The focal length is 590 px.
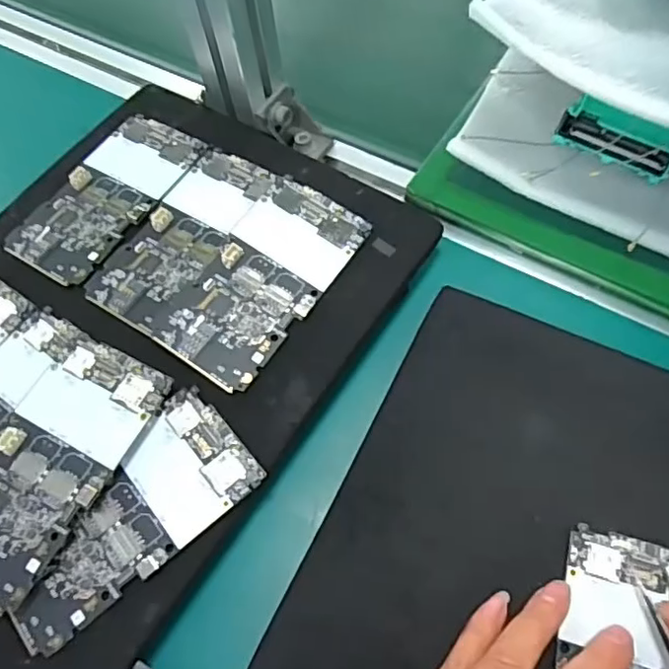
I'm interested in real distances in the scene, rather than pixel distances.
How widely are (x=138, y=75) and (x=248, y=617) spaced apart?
42.4cm

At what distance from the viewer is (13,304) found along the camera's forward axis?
344mm

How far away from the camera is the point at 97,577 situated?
0.276 metres

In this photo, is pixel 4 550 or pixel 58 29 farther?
pixel 58 29

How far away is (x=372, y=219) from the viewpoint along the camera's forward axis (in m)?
0.359

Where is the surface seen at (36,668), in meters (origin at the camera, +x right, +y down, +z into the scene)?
(-0.137, 0.153, 0.264)

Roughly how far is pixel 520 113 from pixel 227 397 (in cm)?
26.7

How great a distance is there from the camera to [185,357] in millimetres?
317

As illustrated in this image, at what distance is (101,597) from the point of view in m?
0.272

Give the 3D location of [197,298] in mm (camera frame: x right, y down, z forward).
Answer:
(-77, -20, 333)

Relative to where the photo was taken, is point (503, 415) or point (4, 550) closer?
point (4, 550)

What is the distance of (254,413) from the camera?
0.311 m

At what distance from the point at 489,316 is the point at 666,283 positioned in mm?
104

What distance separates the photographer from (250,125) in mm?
403

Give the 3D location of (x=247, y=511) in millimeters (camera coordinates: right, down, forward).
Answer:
(-44, 90, 296)

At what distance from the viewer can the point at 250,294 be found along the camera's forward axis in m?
0.335

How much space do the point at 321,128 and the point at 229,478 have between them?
263mm

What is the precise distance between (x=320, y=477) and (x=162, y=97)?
295 millimetres

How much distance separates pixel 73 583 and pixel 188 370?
0.382ft

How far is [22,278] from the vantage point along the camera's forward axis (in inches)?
13.92

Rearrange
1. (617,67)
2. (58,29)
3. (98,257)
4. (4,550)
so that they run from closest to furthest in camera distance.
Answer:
(4,550) < (617,67) < (98,257) < (58,29)

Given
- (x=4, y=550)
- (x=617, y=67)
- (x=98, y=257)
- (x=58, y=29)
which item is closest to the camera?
(x=4, y=550)

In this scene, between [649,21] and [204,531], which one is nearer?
[204,531]
